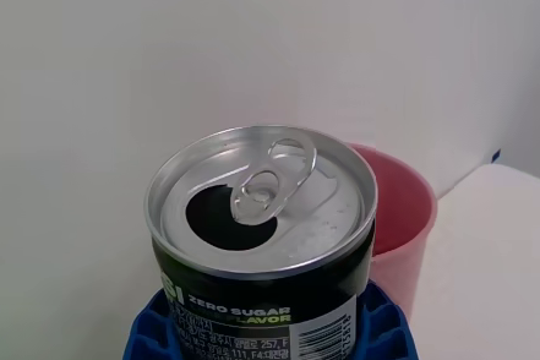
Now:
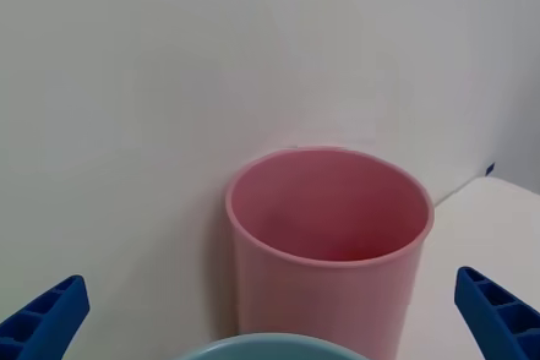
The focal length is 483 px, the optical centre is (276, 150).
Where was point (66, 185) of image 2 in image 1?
[60, 193]
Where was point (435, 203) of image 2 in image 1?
[438, 195]
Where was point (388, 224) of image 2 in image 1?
[391, 219]
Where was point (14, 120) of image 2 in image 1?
[2, 130]
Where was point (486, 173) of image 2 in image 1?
[492, 160]
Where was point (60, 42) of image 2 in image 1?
[45, 48]
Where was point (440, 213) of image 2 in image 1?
[445, 204]
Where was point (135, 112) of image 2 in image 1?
[127, 115]
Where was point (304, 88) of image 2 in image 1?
[300, 84]
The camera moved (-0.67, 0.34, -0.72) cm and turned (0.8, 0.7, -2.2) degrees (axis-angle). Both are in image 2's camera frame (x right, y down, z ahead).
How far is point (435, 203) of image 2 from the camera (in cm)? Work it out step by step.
In image 1: (438, 195)
Lens distortion: small
Without the rotation = (438, 195) rotated by (-0.8, -0.7, 2.2) degrees = (430, 208)
Shift in x = 430 − 435 = -5 px, too small to triangulate
Estimated depth ≈ 74.4 cm
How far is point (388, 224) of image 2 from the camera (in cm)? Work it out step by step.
In image 1: (391, 219)
Lens distortion: small
Without the rotation = (391, 219) rotated by (-0.8, -0.7, 2.2) degrees = (382, 230)
Shift in x = 382 − 388 = -6 px, too small to triangulate
Estimated depth ≈ 43.8 cm
